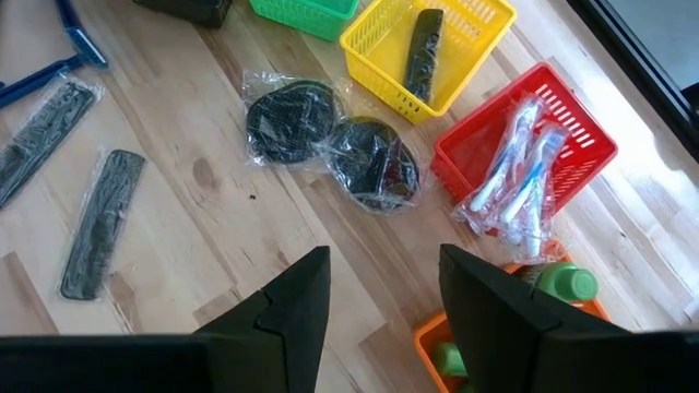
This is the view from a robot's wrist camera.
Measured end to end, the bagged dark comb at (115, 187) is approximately 13 cm.
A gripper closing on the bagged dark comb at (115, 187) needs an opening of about 3 cm.
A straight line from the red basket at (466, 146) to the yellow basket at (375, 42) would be 14 cm long.
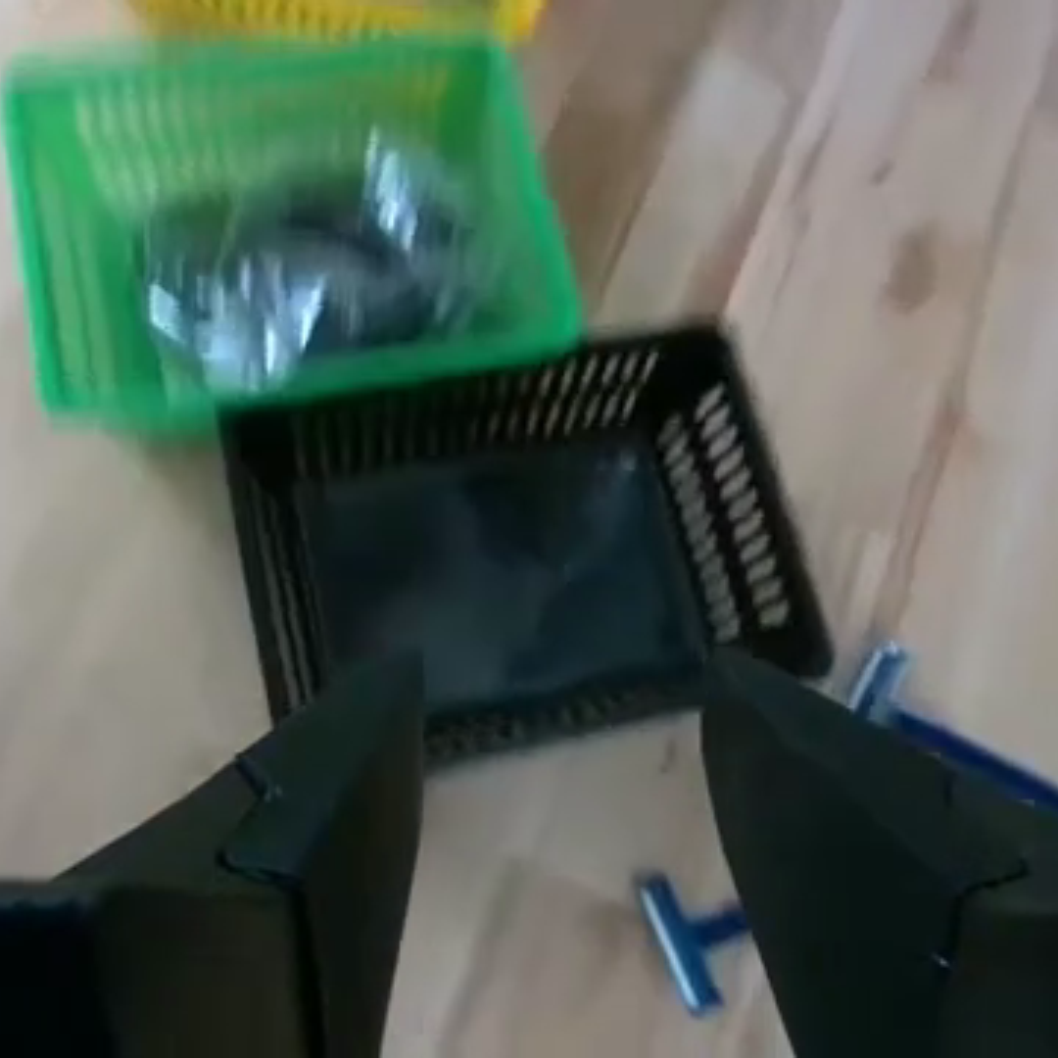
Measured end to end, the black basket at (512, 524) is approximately 15 cm.
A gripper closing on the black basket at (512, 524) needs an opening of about 11 cm.
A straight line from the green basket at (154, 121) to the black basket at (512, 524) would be 17 cm long.
